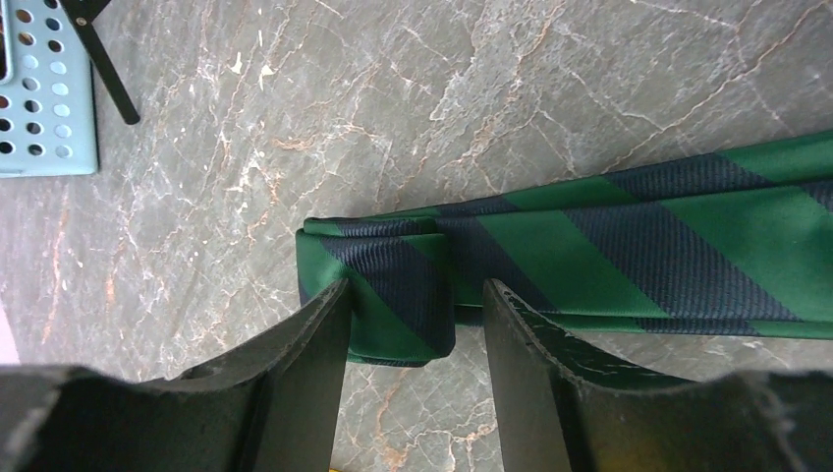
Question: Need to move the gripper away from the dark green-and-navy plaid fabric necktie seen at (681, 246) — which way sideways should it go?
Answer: left

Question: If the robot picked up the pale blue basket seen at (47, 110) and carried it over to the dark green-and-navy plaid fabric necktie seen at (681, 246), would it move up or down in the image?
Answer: down

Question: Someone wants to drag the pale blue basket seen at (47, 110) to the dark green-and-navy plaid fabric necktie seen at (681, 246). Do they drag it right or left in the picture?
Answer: right

